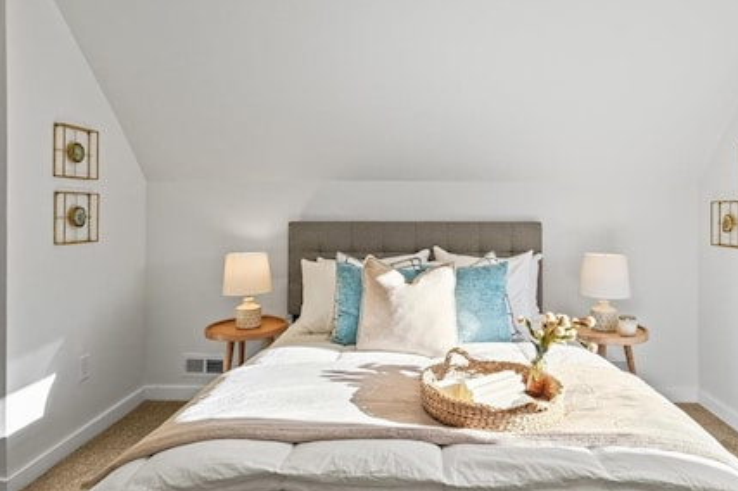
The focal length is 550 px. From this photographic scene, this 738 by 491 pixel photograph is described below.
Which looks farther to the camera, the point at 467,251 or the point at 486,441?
the point at 467,251

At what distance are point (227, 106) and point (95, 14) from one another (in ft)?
2.60

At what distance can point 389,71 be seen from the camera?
3018 millimetres

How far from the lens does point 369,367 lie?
2416mm

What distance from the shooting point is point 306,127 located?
3359mm

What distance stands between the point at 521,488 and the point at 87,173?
2771 millimetres

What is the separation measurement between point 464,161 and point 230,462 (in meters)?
2.42

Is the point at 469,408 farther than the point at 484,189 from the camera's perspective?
No

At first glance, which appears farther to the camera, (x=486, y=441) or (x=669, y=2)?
(x=669, y=2)

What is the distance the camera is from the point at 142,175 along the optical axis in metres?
3.76

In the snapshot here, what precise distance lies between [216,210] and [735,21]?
323 centimetres

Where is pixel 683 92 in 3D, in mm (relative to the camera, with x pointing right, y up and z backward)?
(1807, 877, -2976)

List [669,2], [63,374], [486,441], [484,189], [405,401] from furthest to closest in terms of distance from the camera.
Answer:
[484,189] → [63,374] → [669,2] → [405,401] → [486,441]

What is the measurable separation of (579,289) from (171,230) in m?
2.74

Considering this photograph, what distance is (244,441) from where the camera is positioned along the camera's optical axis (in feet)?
5.54

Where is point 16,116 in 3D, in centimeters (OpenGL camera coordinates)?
(-158, 59, -259)

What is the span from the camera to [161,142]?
354 centimetres

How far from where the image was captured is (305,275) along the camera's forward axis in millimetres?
3288

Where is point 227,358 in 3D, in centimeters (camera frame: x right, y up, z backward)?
(-82, -65, -338)

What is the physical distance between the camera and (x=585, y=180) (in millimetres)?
3531

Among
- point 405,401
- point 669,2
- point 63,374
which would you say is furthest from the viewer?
point 63,374

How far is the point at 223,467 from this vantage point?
1.55 meters

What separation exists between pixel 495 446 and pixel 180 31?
100 inches
